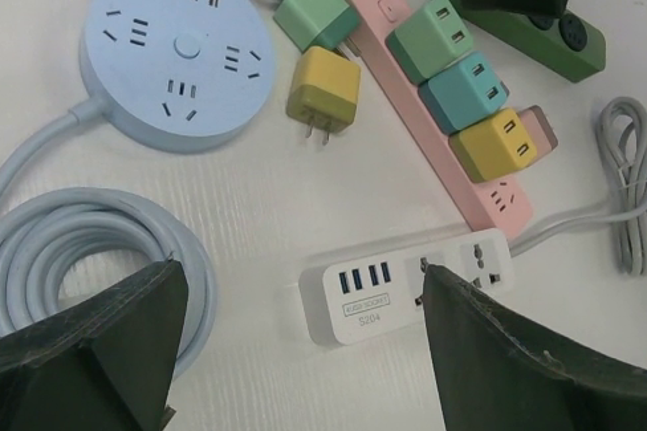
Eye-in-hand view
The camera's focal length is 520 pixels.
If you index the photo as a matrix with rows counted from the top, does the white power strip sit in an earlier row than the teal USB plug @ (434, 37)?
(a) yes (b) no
(b) no
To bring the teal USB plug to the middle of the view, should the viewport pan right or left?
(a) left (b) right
(b) right
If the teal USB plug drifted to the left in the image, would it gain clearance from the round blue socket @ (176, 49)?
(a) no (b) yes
(a) no
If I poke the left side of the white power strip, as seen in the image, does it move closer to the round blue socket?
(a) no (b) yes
(a) no
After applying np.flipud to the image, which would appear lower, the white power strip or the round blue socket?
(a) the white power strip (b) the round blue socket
(b) the round blue socket
